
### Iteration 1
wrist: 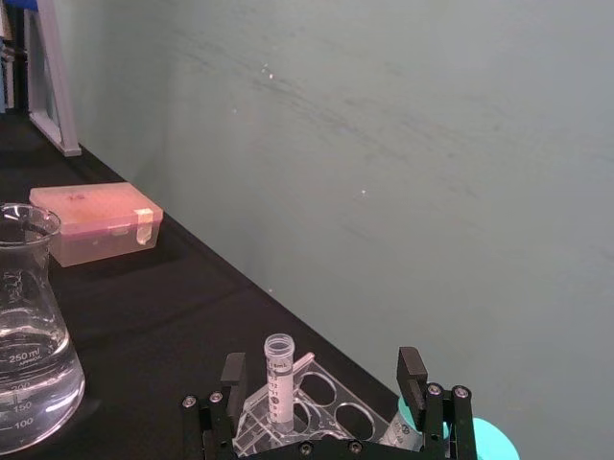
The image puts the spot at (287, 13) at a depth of 788 millimeters.
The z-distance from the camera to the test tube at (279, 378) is 235 millimeters.

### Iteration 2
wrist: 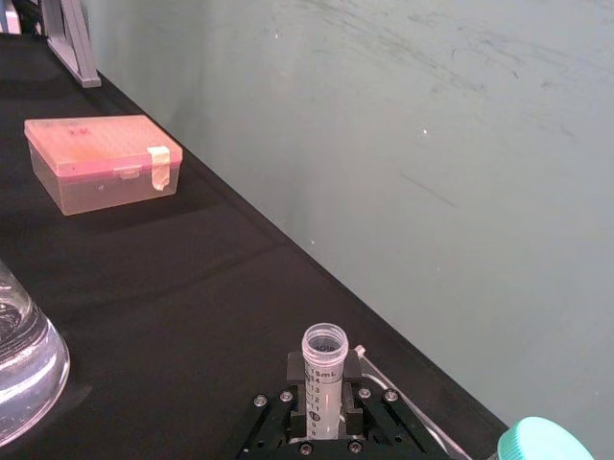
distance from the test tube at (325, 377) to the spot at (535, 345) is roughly 610 millimeters
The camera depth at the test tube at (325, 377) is 144 millimeters.
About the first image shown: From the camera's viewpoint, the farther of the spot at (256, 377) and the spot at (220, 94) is the spot at (220, 94).

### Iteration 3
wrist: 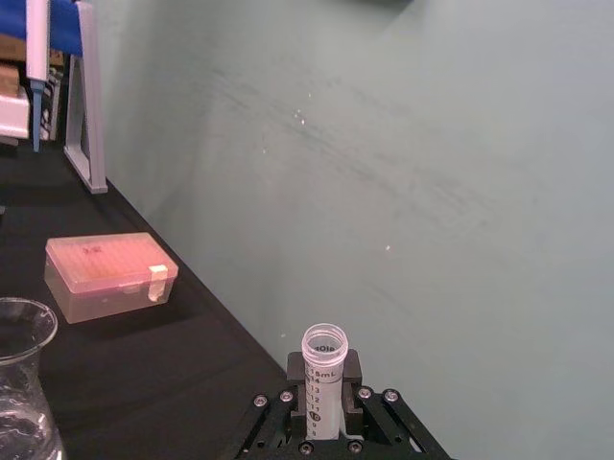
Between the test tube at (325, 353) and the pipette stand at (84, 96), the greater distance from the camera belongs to the pipette stand.

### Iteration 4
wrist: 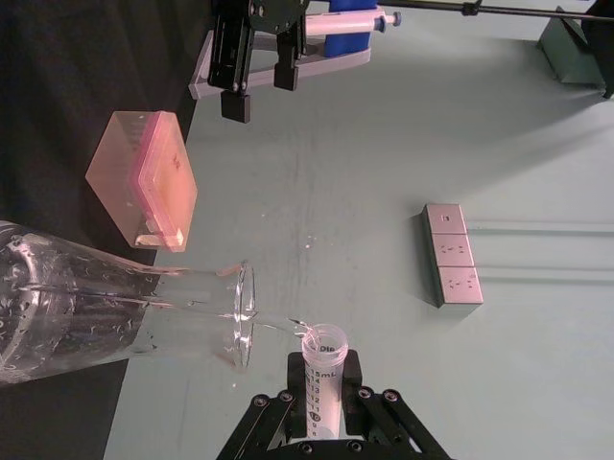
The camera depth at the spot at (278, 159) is 1006 millimeters.
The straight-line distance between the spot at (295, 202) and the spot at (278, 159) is 145 millimeters.
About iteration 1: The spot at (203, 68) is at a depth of 948 millimeters.
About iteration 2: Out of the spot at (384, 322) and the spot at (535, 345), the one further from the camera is the spot at (535, 345).
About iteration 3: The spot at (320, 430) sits 153 millimeters from the camera.
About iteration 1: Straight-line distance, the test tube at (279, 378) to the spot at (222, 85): 846 millimeters.
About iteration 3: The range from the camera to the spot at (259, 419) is 121 millimeters.
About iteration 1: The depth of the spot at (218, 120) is 956 millimeters.
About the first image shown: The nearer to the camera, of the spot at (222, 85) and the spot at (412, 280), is the spot at (412, 280).
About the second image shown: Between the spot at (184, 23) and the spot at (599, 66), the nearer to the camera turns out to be the spot at (599, 66).
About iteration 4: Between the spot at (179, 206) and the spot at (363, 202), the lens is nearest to the spot at (179, 206).
